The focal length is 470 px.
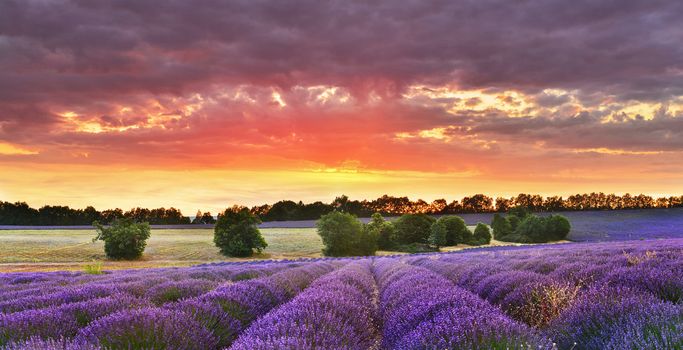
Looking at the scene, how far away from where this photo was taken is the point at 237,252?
47312mm

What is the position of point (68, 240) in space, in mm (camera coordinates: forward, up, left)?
(55875, -7773, 32396)

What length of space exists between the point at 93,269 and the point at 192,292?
11175 mm

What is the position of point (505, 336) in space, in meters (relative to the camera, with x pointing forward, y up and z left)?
(2.94, -1.01, -1.03)

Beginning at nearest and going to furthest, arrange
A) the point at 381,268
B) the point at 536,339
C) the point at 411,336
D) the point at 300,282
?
1. the point at 536,339
2. the point at 411,336
3. the point at 300,282
4. the point at 381,268

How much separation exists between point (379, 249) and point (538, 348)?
55427mm

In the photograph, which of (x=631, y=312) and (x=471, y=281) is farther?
(x=471, y=281)

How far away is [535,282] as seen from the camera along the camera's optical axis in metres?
5.92

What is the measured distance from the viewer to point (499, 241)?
66.2 meters

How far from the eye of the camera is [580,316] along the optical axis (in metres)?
3.92

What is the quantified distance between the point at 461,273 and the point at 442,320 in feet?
21.7

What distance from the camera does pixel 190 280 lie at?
9430 millimetres

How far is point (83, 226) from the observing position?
79.2 metres

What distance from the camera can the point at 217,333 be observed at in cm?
513

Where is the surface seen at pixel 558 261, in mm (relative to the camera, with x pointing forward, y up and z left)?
(9492, -1744, -4375)

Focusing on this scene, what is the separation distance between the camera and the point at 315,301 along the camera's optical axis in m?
5.22

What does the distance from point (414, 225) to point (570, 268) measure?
5096 cm

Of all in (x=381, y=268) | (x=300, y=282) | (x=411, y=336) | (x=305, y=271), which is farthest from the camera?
(x=381, y=268)

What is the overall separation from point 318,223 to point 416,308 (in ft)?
150

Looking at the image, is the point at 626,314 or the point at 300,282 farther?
the point at 300,282

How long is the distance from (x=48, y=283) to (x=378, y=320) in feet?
28.1

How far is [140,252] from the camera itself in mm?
45594

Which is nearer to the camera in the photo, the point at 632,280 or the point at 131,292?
the point at 632,280
